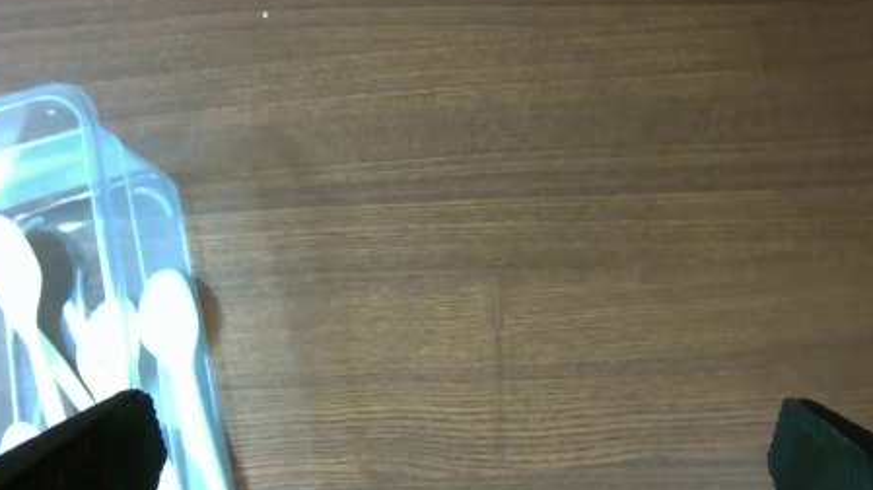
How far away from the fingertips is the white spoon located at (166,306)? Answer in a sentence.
From the fingertips, the distance to the white spoon located at (166,306) comes to 29.7 cm.
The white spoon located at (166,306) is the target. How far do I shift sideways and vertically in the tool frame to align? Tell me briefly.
Move 16.4 cm left and 12.6 cm down.
